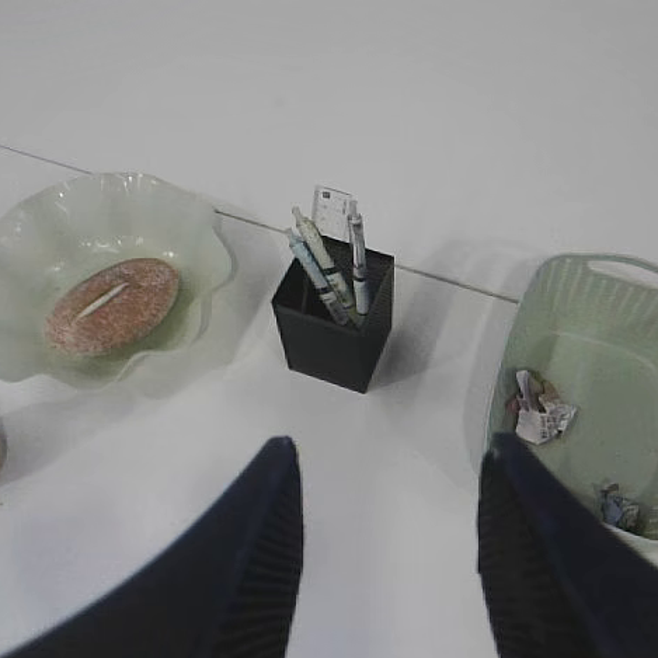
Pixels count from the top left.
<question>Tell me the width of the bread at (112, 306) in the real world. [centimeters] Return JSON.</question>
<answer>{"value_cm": 6.3}</answer>
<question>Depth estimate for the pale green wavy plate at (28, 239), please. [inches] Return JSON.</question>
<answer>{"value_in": 24.3}</answer>
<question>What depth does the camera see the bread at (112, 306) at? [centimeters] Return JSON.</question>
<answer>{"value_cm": 55.9}</answer>
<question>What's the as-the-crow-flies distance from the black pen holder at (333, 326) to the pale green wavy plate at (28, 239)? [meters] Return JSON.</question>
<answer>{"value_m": 0.316}</answer>
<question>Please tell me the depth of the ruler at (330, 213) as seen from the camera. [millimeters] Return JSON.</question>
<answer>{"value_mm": 523}</answer>
